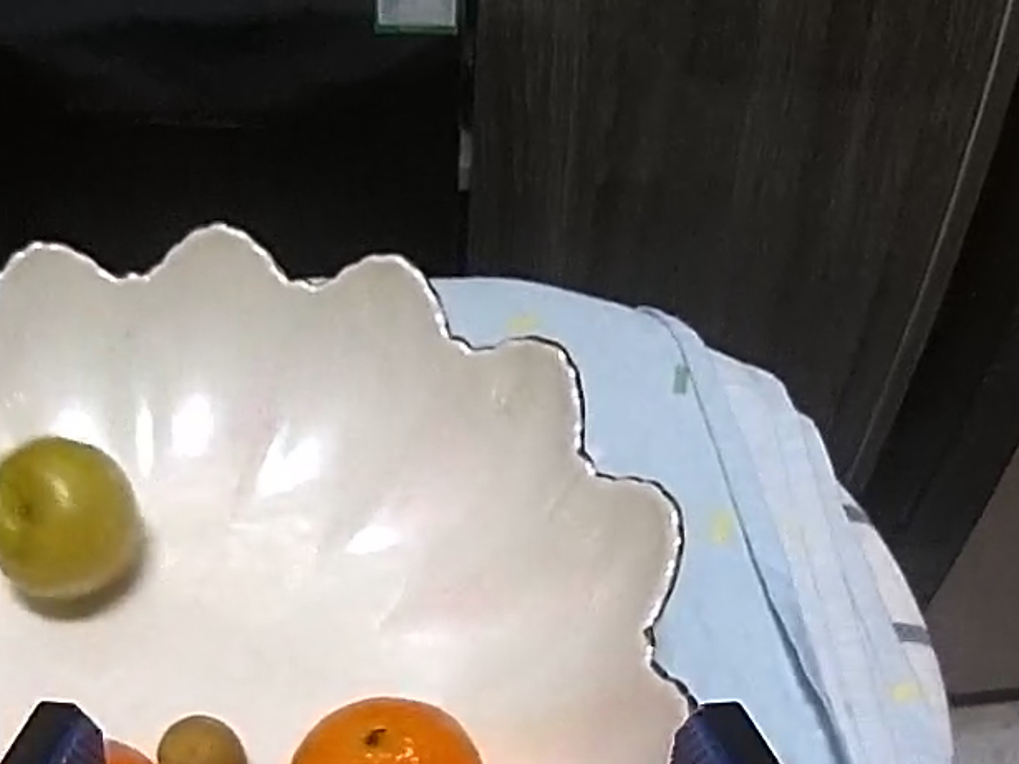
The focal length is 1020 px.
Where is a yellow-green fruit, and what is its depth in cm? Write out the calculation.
Pixel: (55, 521)
Opposite edges: (22, 445), (96, 594)
Size in the image = √((96 - 22)² + (594 - 445)²) = 166 px
Real size ≈ 4.7 cm
Depth = focal length × real size / size in the image = 1020 × 4.7 / 166 = 28.9 cm
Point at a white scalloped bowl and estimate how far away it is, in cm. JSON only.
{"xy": [376, 504], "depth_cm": 31.3}
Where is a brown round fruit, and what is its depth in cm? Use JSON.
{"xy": [202, 759], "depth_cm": 24.4}
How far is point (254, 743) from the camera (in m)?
0.269
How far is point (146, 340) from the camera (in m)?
0.335
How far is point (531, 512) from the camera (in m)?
0.279
